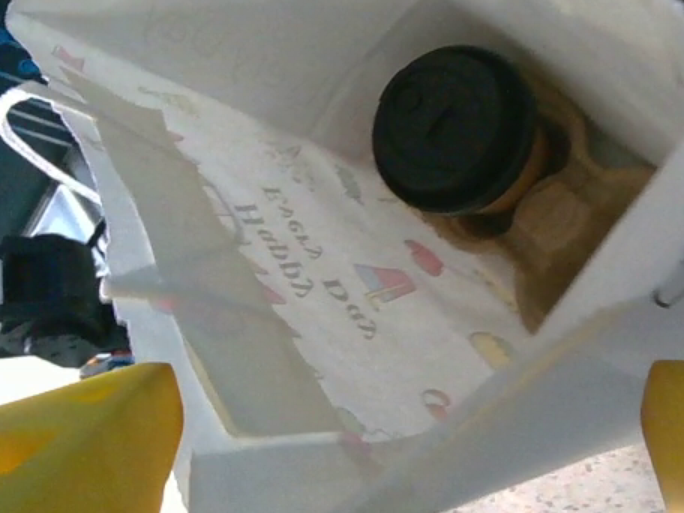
I need the cardboard carrier near column 564, row 222 at the white paper bag near column 219, row 33. Do I move it left or right in the picture?
Answer:
left
i'm wondering: would 9 centimeters forward leave the fingertips short of the cardboard carrier near column 564, row 222?
Answer:
yes
To put the cardboard carrier near column 564, row 222 at the white paper bag near column 219, row 33, which way in the frame must it move? Answer with up or down.
Answer:
up
